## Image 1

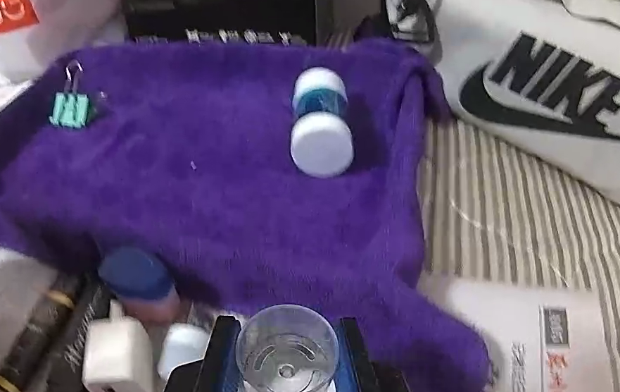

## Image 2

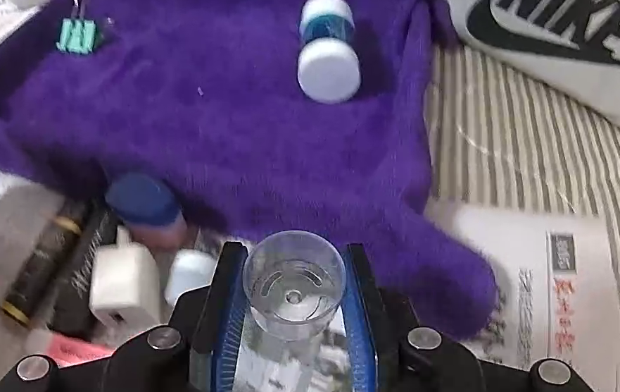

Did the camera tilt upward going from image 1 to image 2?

no

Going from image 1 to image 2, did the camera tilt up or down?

down

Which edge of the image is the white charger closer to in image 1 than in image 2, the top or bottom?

bottom

